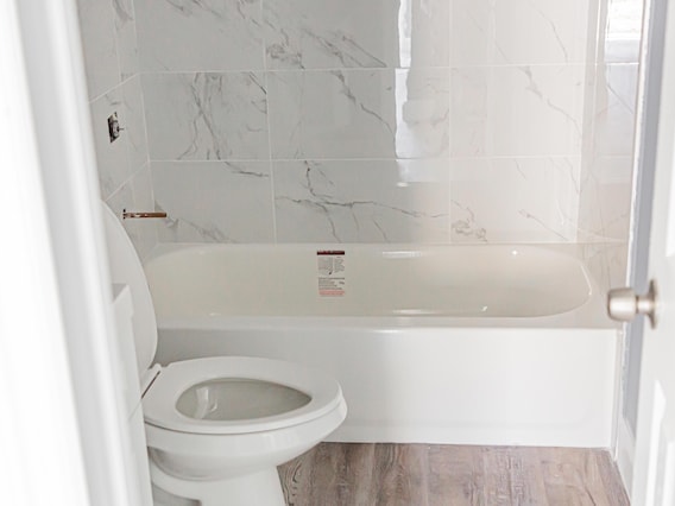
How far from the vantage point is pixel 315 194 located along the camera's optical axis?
3429 mm

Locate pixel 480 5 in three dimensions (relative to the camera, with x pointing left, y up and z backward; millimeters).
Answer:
(-480, 830, -3135)

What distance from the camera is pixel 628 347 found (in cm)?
263

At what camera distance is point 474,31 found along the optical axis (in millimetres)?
3166

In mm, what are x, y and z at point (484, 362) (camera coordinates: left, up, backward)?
(-428, -321, -2732)

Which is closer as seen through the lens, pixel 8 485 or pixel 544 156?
pixel 8 485

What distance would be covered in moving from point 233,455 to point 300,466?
0.65 m

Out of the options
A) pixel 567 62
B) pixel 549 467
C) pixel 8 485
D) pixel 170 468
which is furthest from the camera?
pixel 567 62

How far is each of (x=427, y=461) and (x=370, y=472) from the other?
18 cm

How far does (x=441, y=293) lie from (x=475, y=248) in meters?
0.21

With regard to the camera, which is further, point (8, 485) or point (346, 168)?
point (346, 168)

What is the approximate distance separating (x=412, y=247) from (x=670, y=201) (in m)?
2.29

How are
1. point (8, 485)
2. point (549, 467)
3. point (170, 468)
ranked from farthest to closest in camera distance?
point (549, 467), point (170, 468), point (8, 485)

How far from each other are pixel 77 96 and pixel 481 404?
80.6 inches

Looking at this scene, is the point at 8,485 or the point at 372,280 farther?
the point at 372,280

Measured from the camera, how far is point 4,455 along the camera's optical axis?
3.18 feet

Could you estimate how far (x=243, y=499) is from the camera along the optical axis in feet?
7.55

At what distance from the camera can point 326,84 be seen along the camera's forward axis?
328 centimetres

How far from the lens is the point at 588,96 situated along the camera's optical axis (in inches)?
124

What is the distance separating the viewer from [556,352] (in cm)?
271

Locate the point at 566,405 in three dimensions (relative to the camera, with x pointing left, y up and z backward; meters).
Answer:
(-0.67, -0.45, -2.76)

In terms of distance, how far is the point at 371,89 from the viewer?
129 inches

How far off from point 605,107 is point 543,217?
0.61m
